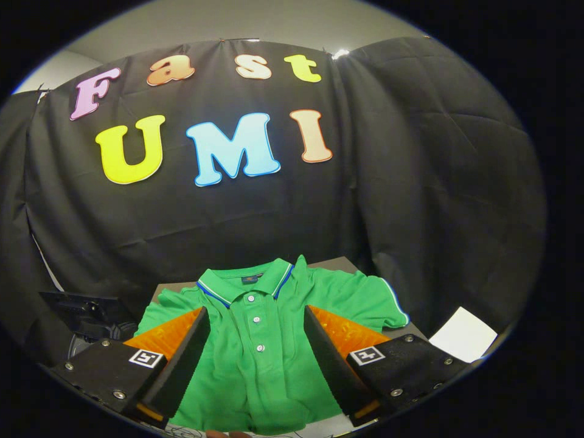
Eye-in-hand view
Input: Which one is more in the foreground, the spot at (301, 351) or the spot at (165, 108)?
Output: spot at (301, 351)
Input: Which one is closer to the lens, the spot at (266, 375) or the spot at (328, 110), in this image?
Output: spot at (266, 375)
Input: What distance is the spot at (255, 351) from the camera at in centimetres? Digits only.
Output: 17.0
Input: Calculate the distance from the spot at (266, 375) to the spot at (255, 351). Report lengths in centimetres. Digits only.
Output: 3.9
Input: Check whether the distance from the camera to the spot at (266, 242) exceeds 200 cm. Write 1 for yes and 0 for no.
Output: 0
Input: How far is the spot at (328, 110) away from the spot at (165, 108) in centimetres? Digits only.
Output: 74.2
